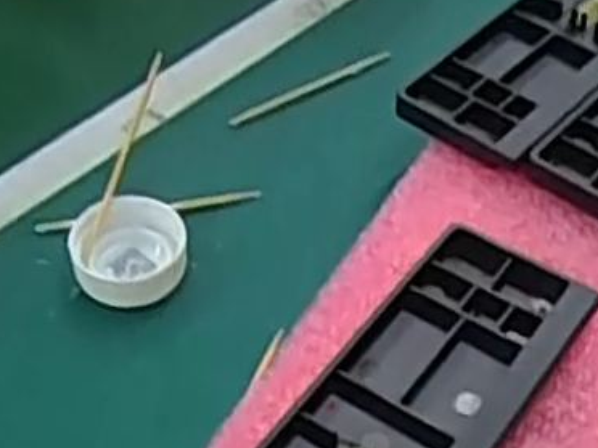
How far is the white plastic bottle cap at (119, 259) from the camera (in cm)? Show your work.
Opposite edges: (68, 252), (187, 252)
True size ≈ 3.2 cm
Apparent size = 187 − 68 = 119 px
Focal length ≈ 1210 px
Distance = focal length × true size / apparent size = 1210 × 3.2 / 119 = 32.5 cm
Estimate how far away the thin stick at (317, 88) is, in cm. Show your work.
Opposite edges: (228, 125), (390, 53)
True size ≈ 5.6 cm
Apparent size = √((390 − 228)² + (125 − 53)²) = 177 px
Distance = focal length × true size / apparent size = 1210 × 5.6 / 177 = 38.3 cm
